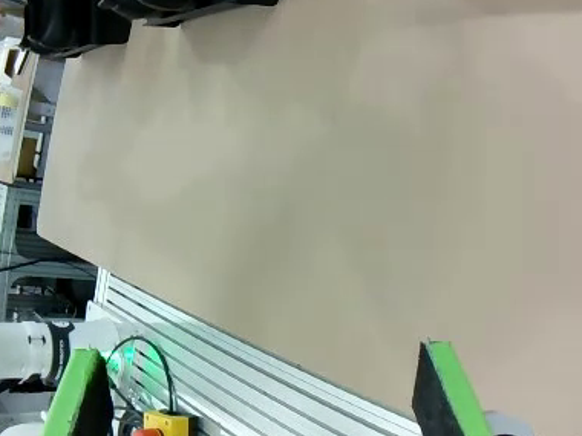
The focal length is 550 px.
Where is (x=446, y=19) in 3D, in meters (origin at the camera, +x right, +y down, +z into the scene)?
(0.142, -0.177, 0.461)

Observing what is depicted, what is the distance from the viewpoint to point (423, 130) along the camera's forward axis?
1.549ft

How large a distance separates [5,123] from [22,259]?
56.3 cm

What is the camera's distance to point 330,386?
69.4 centimetres

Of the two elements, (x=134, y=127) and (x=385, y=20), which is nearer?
(x=385, y=20)

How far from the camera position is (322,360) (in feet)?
1.712

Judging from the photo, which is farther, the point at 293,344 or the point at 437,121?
the point at 293,344

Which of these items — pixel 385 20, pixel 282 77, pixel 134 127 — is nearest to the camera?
pixel 385 20

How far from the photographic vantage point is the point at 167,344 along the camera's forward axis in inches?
38.20

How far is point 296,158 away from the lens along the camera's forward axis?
58.1cm

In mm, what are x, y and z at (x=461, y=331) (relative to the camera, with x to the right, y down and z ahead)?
(138, 90, 424)

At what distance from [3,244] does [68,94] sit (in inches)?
44.10

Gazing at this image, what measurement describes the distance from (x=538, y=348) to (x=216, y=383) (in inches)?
23.42

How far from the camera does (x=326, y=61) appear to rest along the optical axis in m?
0.564

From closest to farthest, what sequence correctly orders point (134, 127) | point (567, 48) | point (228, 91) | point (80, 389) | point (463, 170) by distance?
point (80, 389), point (567, 48), point (463, 170), point (228, 91), point (134, 127)

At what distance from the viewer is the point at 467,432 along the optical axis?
0.330ft

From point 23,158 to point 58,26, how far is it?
120.3 centimetres

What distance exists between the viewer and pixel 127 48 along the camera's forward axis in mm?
910

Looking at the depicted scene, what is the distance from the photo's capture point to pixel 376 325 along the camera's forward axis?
19.11 inches

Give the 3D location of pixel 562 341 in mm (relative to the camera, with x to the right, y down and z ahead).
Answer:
(199, 90, 363)

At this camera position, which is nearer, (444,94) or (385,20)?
(444,94)

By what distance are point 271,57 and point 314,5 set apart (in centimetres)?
8.3

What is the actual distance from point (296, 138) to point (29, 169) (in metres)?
1.690
